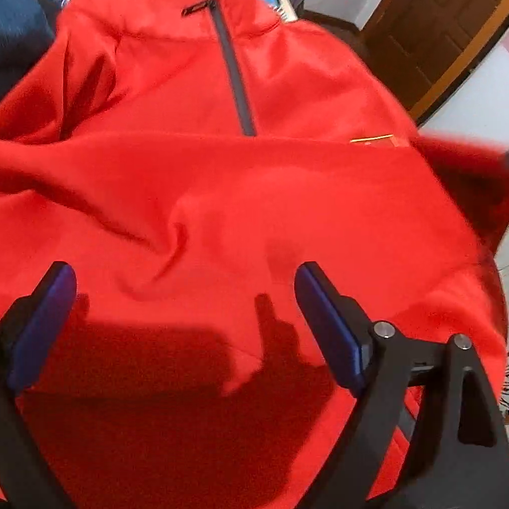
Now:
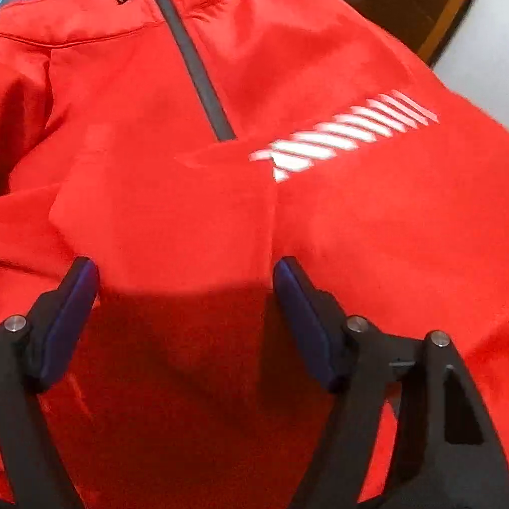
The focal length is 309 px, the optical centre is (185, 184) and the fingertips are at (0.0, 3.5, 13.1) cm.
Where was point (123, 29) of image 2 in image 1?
[184, 37]
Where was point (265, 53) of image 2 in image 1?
[290, 84]
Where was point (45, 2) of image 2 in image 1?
out of view
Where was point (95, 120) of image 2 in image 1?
[149, 105]
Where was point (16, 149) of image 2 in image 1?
[83, 111]
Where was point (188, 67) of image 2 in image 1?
[232, 82]
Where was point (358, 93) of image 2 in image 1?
[356, 131]
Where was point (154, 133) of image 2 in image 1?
[197, 128]
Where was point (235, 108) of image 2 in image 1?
[262, 122]
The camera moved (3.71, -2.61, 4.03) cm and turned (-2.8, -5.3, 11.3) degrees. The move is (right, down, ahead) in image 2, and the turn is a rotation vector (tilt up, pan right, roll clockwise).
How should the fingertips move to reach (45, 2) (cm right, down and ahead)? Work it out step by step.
In image 1: out of view, so can't triangulate
Depth by eye ~ 18.1 cm
Right of the camera ~ -10.3 cm
Down from the camera ~ -13.4 cm
Offset = (right, down, depth) - fingertips = (-10.3, -13.4, 18.1) - (0.0, 3.5, 13.1) = (-10.3, -16.9, 5.0) cm
If I closed now, would that point be between the fingertips? no
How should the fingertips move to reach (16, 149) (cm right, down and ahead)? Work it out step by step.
In image 1: (83, 111)
Lens distortion: too large to triangulate
Depth by eye ~ 15.4 cm
Right of the camera ~ -9.5 cm
Down from the camera ~ -2.0 cm
Offset = (right, down, depth) - fingertips = (-9.5, -2.0, 15.4) - (0.0, 3.5, 13.1) = (-9.5, -5.5, 2.3) cm
If I closed now, would that point be between the fingertips? no
